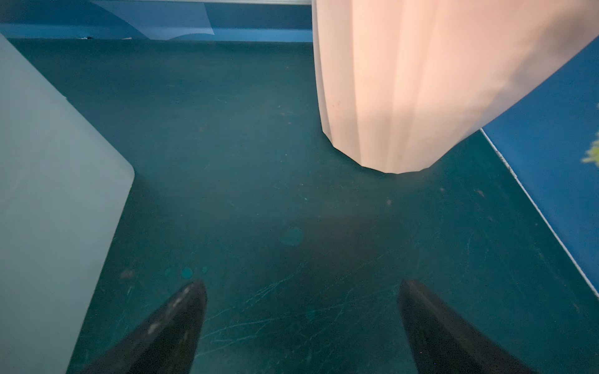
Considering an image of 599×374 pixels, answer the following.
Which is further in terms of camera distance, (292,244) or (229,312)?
(292,244)

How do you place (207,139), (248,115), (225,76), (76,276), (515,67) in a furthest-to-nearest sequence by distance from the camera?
(225,76)
(248,115)
(207,139)
(76,276)
(515,67)

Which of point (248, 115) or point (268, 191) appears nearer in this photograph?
point (268, 191)

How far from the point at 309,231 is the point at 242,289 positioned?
2.65 inches

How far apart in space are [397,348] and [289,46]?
15.54 inches

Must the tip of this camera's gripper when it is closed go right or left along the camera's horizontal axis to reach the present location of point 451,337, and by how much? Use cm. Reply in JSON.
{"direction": "right", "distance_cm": 4.9}

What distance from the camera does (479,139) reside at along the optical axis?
0.848ft

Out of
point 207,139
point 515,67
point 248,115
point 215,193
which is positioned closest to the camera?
point 515,67

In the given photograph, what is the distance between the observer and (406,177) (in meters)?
0.22

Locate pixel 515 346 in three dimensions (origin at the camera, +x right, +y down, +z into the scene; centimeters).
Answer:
(15.3, 11.0, 14.8)

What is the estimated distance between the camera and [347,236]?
0.602 feet

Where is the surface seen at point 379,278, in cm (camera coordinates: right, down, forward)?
(6.5, 7.4, 16.7)

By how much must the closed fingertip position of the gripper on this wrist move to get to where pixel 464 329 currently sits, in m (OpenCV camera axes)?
(0.052, -0.006, -0.029)

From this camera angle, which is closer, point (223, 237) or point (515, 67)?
point (515, 67)

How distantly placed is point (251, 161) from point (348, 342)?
0.17 m

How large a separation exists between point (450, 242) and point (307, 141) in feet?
0.54

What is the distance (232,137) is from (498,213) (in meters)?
0.28

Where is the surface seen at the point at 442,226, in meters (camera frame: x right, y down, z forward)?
(0.133, 0.041, 0.193)

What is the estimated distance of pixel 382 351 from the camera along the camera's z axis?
0.14 meters

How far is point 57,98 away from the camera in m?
0.13

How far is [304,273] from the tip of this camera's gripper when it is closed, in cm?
7.4

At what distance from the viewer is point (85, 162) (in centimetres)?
14.9

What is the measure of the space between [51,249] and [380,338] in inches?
8.45

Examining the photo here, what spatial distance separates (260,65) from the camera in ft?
1.07

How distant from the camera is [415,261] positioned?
175 millimetres

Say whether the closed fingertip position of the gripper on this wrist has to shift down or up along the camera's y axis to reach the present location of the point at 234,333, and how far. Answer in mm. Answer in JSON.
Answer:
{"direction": "down", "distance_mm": 48}

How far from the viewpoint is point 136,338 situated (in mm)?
60
